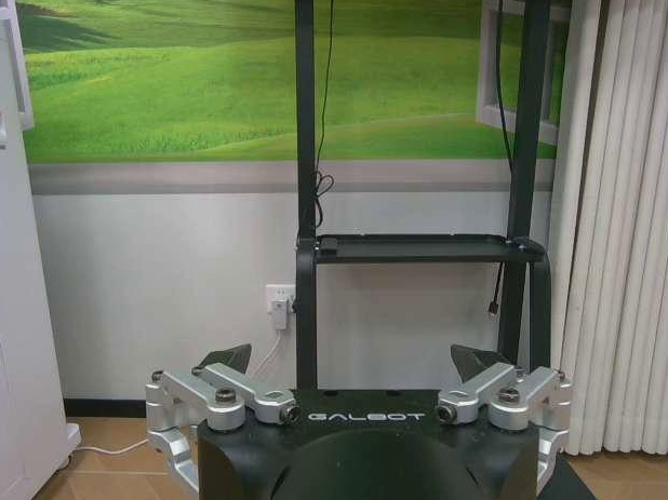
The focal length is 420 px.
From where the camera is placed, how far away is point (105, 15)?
106.0cm

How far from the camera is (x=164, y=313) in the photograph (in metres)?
1.228

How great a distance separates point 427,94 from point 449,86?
2.25 inches

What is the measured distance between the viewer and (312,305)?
91.9cm

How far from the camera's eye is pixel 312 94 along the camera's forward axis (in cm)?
95.8

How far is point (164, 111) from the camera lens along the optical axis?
1.106m

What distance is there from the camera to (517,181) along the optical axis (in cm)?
102.2

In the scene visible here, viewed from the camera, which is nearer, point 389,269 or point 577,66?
point 577,66

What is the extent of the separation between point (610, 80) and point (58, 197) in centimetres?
141.5

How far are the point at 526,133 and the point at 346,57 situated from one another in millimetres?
478

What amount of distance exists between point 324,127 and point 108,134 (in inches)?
22.79

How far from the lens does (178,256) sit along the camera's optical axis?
3.901ft

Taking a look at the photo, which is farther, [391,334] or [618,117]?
[391,334]

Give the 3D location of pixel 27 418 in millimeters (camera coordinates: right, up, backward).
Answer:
(-669, -369, -902)

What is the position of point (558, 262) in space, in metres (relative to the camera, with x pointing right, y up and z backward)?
(0.553, -0.032, -1.039)

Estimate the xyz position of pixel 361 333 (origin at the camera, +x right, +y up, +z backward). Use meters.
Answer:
(0.080, -0.243, -1.225)

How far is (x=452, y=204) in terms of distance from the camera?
1.142 m

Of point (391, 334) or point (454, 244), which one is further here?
point (391, 334)

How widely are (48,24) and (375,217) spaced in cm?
97.5

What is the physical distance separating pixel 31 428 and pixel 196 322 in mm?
451

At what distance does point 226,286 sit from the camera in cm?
120.4
